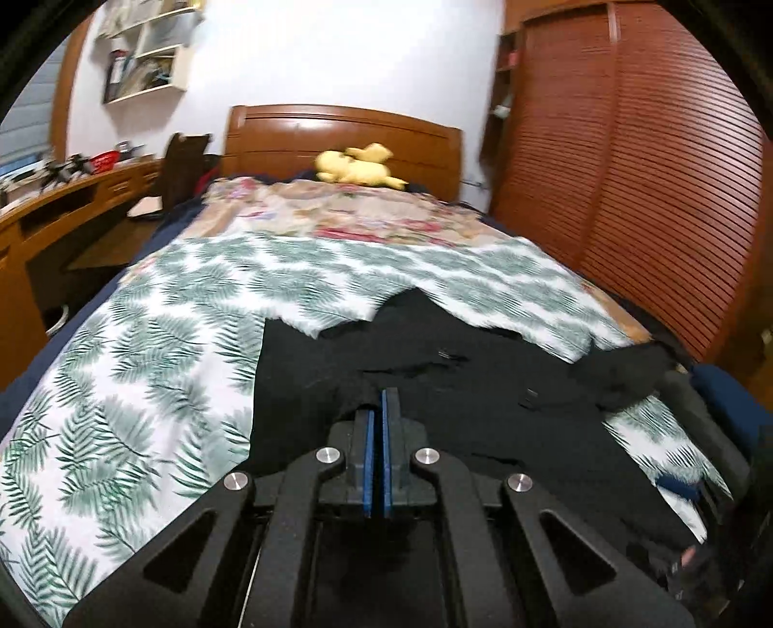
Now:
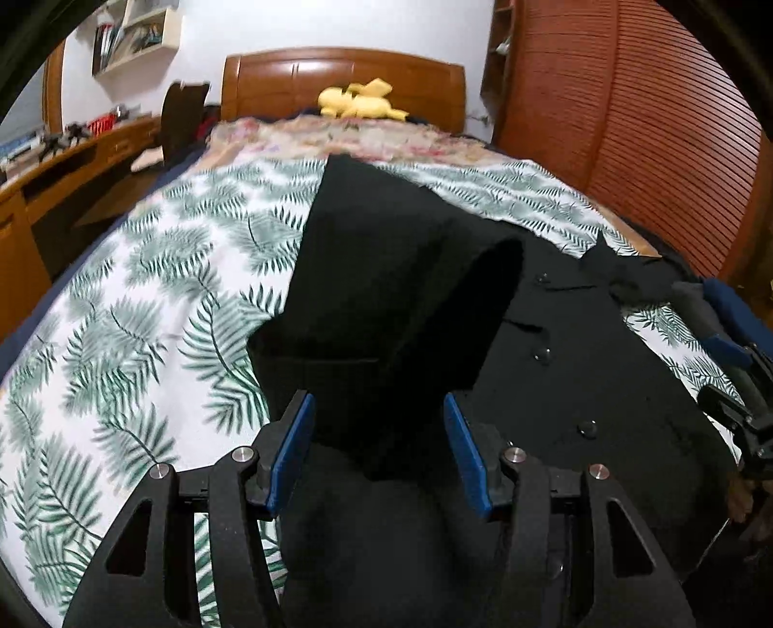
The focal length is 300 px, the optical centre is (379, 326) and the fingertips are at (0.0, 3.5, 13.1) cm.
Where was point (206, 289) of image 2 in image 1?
[194, 408]
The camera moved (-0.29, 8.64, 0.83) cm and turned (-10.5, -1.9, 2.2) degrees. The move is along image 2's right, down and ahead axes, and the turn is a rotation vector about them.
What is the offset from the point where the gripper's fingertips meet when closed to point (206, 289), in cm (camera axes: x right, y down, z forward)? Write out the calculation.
Match in image 1: (194, 408)
Lens distortion: too large to triangulate
Depth by eye ≈ 29.2 cm
Right of the camera ≈ -19.3 cm
Down from the camera ≈ -4.1 cm
Offset = (right, down, depth) - fingertips = (-19.3, -4.1, 29.2) - (0.0, 3.5, 13.1) = (-19.3, -7.6, 16.1) cm
If I closed now, would that point be between the fingertips? no
